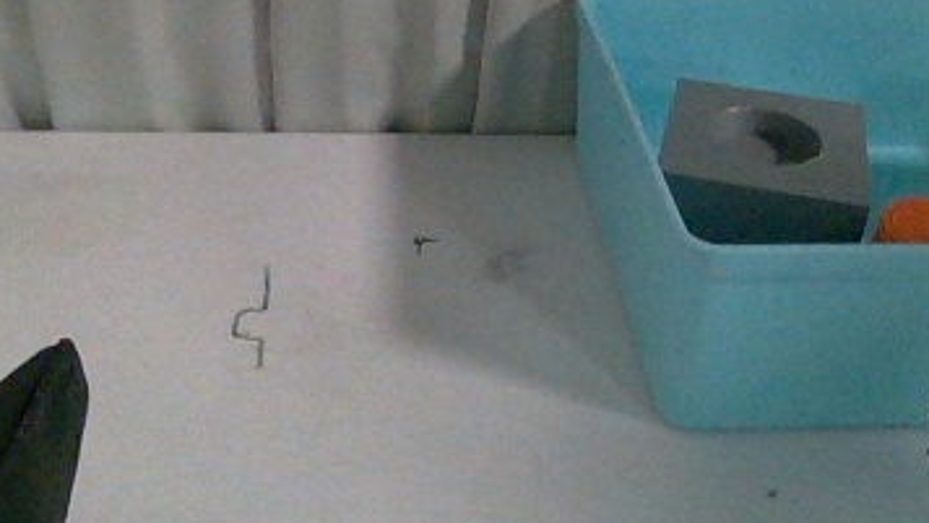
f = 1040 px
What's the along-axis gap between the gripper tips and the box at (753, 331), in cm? Around 22.6 centimetres.
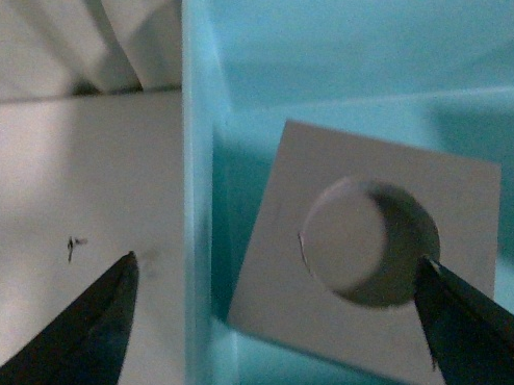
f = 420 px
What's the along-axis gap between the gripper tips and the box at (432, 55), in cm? Around 16.9 centimetres.
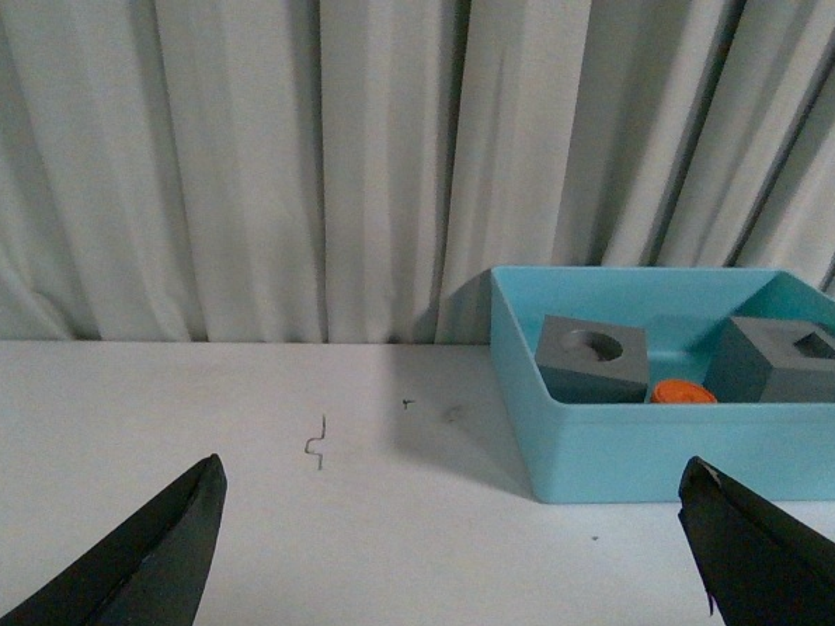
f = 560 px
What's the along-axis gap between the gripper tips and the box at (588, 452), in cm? Around 22.7 centimetres.
